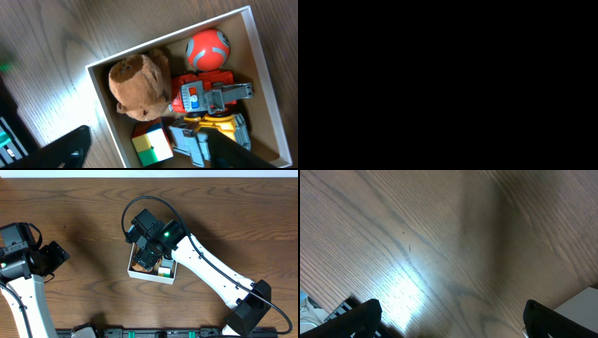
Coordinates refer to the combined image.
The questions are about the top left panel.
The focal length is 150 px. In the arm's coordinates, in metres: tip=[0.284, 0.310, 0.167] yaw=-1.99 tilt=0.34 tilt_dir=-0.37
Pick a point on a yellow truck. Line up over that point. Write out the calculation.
Yellow truck: pixel (226, 125)
Where the gripper would land: (149, 105)
Gap right in the picture: about 0.099 m
Gap up in the picture: about -0.027 m
Picture right, in the arm's axes = (cos(yaw), sin(yaw)) = (cos(-1.99), sin(-1.99)) = (-0.407, -0.913)
Picture up, in the arm's axes = (-sin(yaw), cos(yaw)) = (0.913, -0.407)
Move = gap right * picture right + gap up * picture up = 0.099 * (-0.407, -0.913) + (-0.027) * (0.913, -0.407) = (-0.065, -0.079) m
New position = tip + move = (0.284, 0.310) + (-0.065, -0.079) = (0.219, 0.231) m
Distance to move = sqrt((-0.065)^2 + (-0.079)^2) = 0.102 m
Lined up to begin with (within 0.02 m)? 0.102 >= 0.02, so no
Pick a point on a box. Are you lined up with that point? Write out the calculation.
Box: pixel (99, 95)
Where the gripper would land: (149, 105)
Gap right in the picture: about -0.059 m
Gap up in the picture: about 0.013 m
Picture right, in the arm's axes = (cos(yaw), sin(yaw)) = (cos(-1.99), sin(-1.99)) = (-0.407, -0.913)
Picture up, in the arm's axes = (-sin(yaw), cos(yaw)) = (0.913, -0.407)
Move = gap right * picture right + gap up * picture up = -0.059 * (-0.407, -0.913) + 0.013 * (0.913, -0.407) = (0.036, 0.049) m
New position = tip + move = (0.284, 0.310) + (0.036, 0.049) = (0.320, 0.359) m
Distance to move = sqrt(0.036^2 + 0.049^2) = 0.061 m
Lined up (within 0.02 m)? 0.061 >= 0.02, so no
